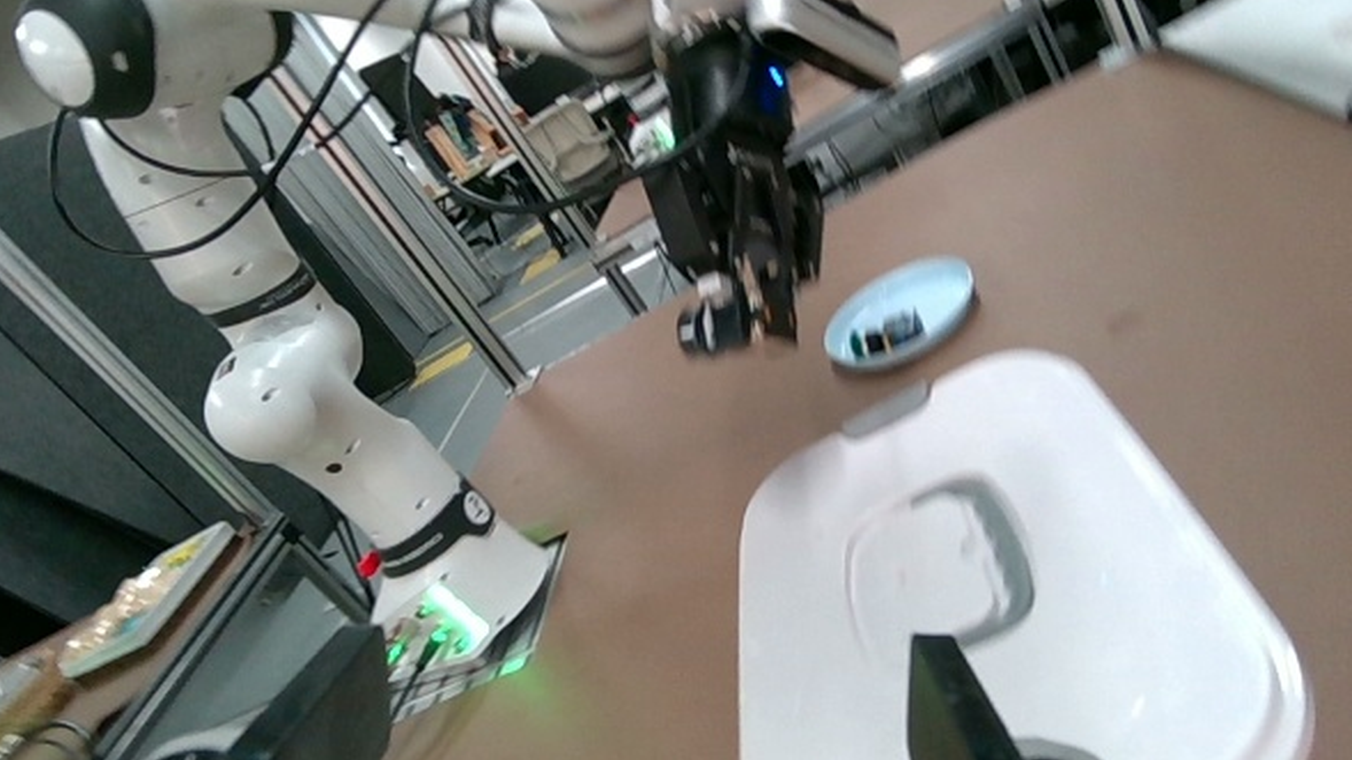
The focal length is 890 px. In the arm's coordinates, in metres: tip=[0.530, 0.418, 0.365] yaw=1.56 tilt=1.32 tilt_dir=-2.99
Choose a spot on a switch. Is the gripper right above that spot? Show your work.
Switch: pixel (715, 331)
Going straight down, the gripper lands: below the picture
Gap right in the picture ≈ -0.042 m
Gap up in the picture ≈ 0.381 m
Picture right, in the arm's axes = (cos(yaw), sin(yaw)) = (cos(1.56), sin(1.56)) = (0.011, 1.000)
Picture up, in the arm's axes = (-sin(yaw), cos(yaw)) = (-1.000, 0.011)
Move = gap right * picture right + gap up * picture up = -0.042 * (0.011, 1.000) + 0.381 * (-1.000, 0.011) = (-0.381, -0.038) m
Target = tip + move = (0.530, 0.418) + (-0.381, -0.038) = (0.149, 0.380) m
Distance to move = sqrt((-0.381)^2 + (-0.038)^2) = 0.383 m
Lined up (within 0.02 m)? 0.383 >= 0.02, so no
